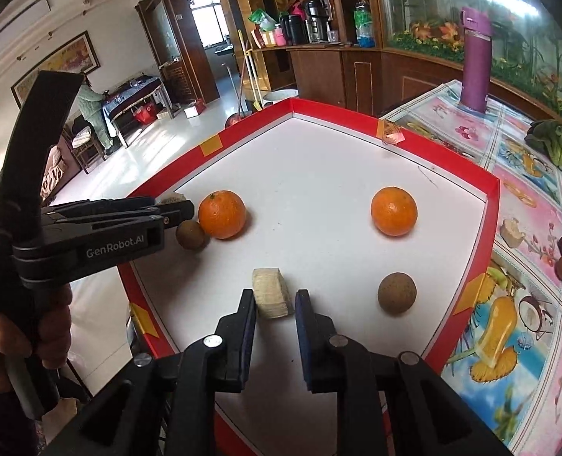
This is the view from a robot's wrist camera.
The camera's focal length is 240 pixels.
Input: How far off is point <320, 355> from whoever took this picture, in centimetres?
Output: 7.3 cm
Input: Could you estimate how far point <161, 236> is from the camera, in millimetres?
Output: 111 mm
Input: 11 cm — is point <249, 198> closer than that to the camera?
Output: no
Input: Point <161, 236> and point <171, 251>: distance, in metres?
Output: 0.068 m
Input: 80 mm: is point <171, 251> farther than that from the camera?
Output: yes
